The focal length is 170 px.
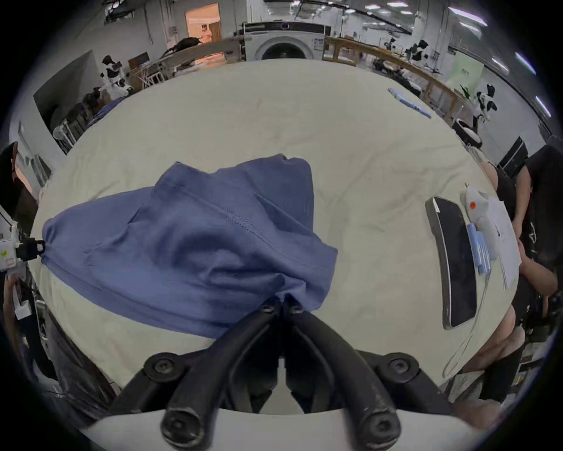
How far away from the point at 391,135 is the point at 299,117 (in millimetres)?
168

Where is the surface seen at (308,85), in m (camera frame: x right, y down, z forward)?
(0.068, -0.352, 0.317)

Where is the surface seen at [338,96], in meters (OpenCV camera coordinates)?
(0.128, -0.291, 0.289)

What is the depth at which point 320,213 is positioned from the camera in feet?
0.499

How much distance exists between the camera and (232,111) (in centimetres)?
23.9

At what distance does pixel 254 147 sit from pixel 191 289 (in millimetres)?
170

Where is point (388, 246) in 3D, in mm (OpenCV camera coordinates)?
(102, 20, 138)

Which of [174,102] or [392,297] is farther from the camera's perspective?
[174,102]

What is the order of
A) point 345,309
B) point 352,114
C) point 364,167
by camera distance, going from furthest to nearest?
point 352,114
point 364,167
point 345,309

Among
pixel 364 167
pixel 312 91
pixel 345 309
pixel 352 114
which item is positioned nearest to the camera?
pixel 345 309

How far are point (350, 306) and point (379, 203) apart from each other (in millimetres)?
110

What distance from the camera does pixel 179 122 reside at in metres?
0.234

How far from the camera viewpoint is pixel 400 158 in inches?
7.77

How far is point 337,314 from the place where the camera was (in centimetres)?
11.3

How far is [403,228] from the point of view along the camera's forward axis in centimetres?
14.6

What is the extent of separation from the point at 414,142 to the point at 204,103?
0.433 m

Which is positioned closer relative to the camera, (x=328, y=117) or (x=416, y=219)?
(x=416, y=219)

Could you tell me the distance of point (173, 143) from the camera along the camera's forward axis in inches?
7.98

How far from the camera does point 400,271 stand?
127 mm

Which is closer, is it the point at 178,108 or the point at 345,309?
the point at 345,309

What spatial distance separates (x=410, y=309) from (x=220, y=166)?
24.8cm

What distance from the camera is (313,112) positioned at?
23.7cm

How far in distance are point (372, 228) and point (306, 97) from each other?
29.4 centimetres
